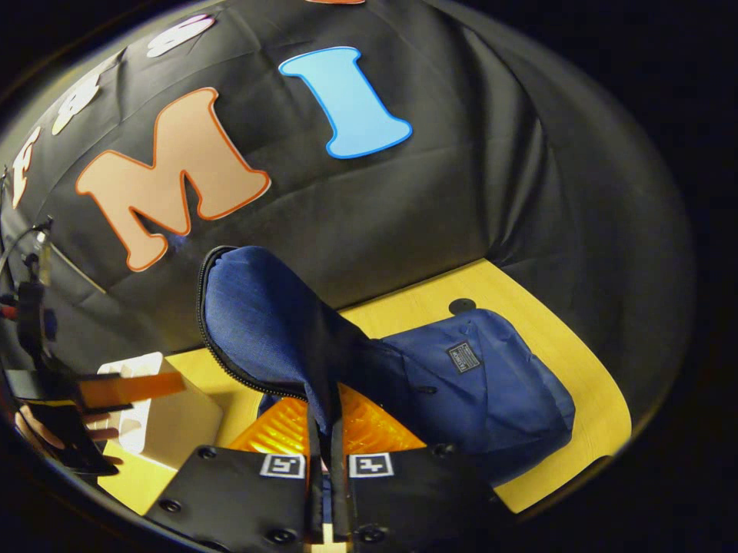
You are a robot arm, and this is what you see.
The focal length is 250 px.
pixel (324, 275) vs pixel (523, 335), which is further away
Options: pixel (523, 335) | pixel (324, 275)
pixel (324, 275)
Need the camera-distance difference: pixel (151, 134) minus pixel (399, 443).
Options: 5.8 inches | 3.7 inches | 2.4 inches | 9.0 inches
5.8 inches
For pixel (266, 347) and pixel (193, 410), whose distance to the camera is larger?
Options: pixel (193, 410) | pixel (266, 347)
pixel (193, 410)
